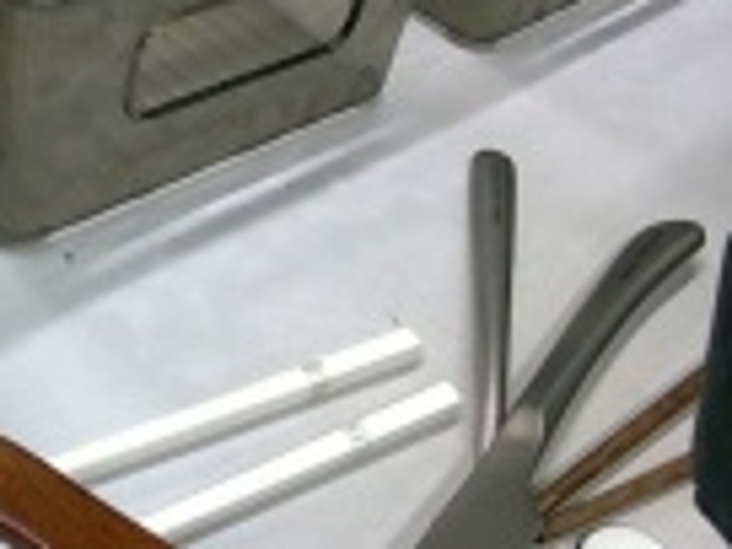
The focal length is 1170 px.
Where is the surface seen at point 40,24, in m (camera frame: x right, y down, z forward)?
(-0.071, -0.055, 0.246)

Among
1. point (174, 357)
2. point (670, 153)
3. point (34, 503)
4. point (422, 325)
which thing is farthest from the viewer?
point (670, 153)

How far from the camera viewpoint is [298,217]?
33.3cm

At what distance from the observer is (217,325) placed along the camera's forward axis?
29.6cm

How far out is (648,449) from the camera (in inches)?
12.03

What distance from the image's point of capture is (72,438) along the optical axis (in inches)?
10.17

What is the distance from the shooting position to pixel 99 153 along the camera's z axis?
291 mm

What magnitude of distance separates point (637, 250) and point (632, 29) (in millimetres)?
138

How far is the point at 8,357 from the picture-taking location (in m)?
0.269

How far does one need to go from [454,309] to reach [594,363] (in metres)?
0.037

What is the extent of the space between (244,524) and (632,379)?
0.117 m

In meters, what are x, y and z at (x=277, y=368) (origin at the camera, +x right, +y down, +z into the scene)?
(-0.023, 0.023, 0.291)

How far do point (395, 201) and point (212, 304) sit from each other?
0.074 meters

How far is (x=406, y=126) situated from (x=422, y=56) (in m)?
0.043

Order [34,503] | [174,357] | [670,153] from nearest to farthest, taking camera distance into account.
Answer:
[34,503] < [174,357] < [670,153]

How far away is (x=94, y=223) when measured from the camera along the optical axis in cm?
30.8

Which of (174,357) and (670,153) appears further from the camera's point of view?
(670,153)

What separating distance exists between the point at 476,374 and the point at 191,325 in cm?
7.3

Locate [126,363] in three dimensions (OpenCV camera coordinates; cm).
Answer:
(-5.8, 2.1, 27.8)

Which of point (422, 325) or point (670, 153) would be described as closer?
point (422, 325)

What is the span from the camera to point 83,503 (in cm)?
20.4

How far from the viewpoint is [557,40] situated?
1.441 feet
